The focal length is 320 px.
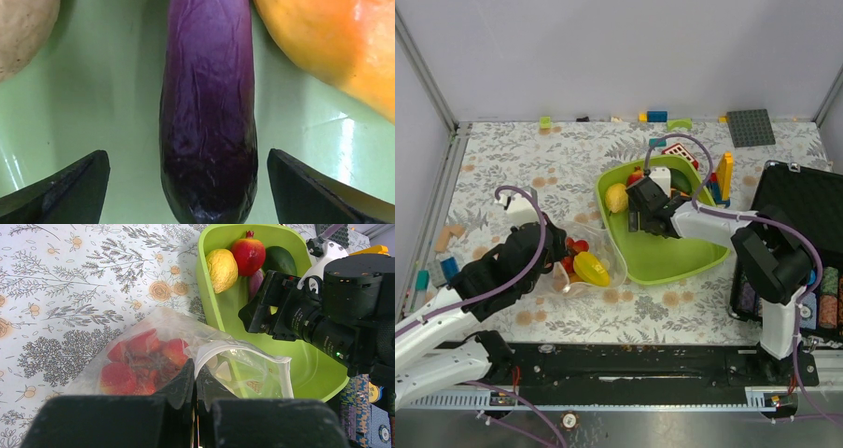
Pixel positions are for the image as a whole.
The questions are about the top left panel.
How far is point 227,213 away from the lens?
0.431 feet

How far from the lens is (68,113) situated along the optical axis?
16.4 centimetres

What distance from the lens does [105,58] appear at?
16.0 cm

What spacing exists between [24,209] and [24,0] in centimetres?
7.2

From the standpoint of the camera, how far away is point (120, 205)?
0.172m

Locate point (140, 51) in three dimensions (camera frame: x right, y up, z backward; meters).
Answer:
(-0.028, 0.030, -0.160)

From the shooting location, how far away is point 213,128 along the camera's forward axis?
12.4 centimetres

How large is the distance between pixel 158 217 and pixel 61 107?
78 millimetres

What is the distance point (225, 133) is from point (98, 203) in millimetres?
59

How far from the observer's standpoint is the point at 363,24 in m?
0.114

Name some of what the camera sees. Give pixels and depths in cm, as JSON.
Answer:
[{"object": "orange-yellow fruit", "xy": [384, 32], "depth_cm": 11.3}, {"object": "purple eggplant", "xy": [209, 84], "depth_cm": 12.4}]

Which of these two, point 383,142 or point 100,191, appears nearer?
point 100,191

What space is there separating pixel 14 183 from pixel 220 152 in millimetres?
117

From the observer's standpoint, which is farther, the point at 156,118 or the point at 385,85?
the point at 156,118

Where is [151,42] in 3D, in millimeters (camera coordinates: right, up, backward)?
(-23, 34, -159)

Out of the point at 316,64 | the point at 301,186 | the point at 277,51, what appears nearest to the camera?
the point at 301,186

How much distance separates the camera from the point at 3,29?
0.109 metres

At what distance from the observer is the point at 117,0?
0.511ft
